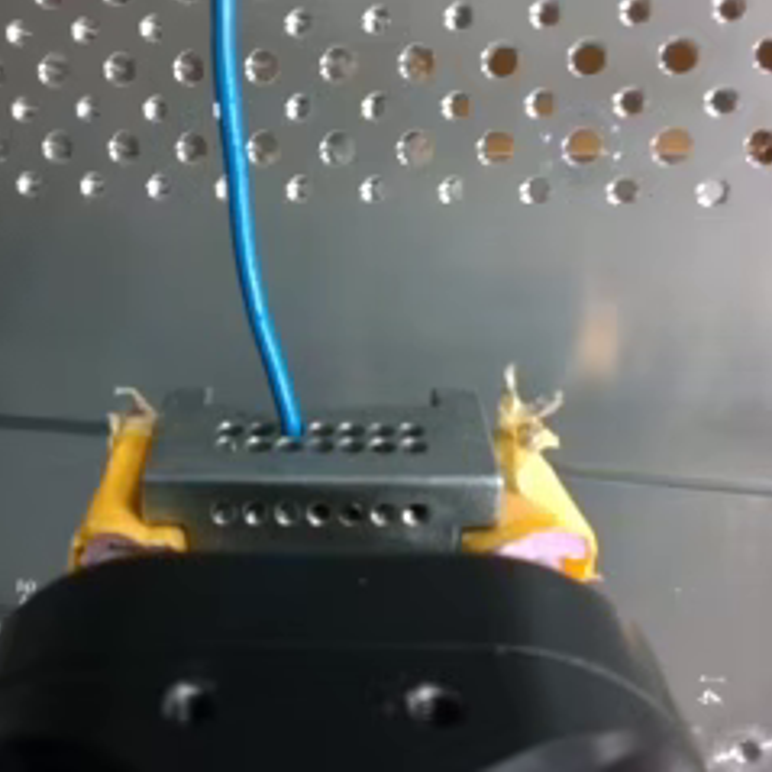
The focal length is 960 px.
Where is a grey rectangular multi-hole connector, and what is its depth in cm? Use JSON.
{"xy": [382, 482], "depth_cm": 11.1}
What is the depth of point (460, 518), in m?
0.11
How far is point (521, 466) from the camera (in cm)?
12.1
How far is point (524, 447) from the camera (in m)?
0.13
